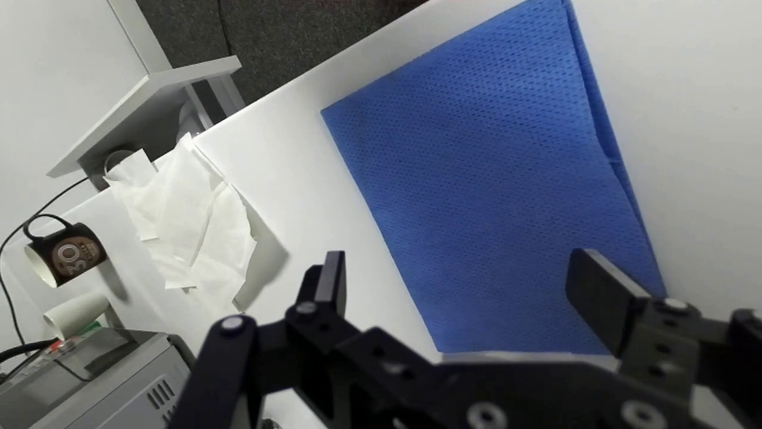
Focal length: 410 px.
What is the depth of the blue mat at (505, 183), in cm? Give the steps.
True span ~ 24.7 cm
Opposite edges: (438, 46), (590, 354)
Span in the image = sqrt((590 - 438)**2 + (354 - 46)**2) = 343 px
Depth = focal length * true span / span in the image = 410 * 24.7 / 343 = 29.5 cm
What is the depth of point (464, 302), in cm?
34.5
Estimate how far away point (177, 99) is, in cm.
69.2
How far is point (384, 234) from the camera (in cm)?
36.0
